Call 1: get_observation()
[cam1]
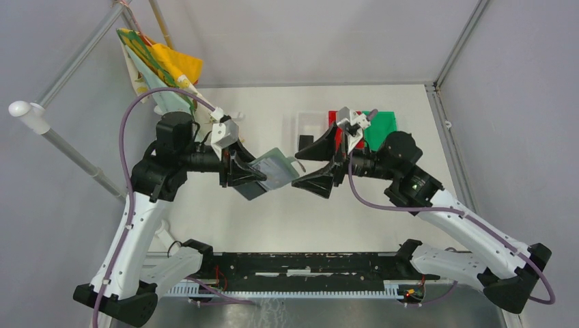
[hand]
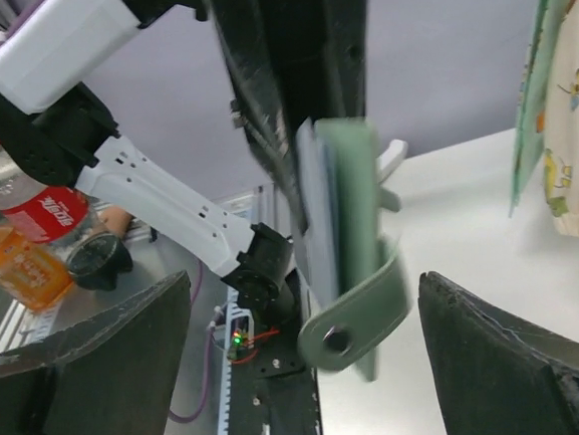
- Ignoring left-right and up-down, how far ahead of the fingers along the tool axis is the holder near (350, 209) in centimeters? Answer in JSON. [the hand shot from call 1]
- {"value_cm": 3.0}
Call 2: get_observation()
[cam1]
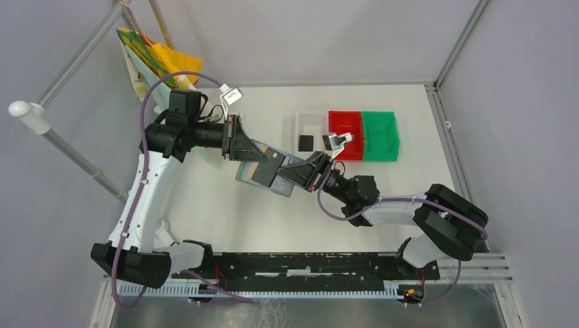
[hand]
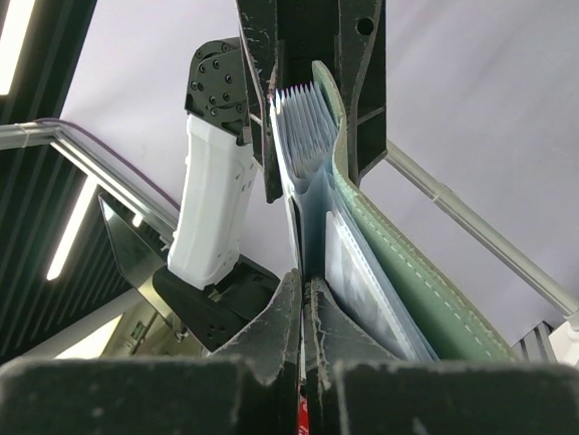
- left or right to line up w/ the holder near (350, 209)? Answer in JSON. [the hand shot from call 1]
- {"value": "right"}
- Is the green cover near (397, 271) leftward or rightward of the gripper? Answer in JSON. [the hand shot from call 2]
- {"value": "right"}
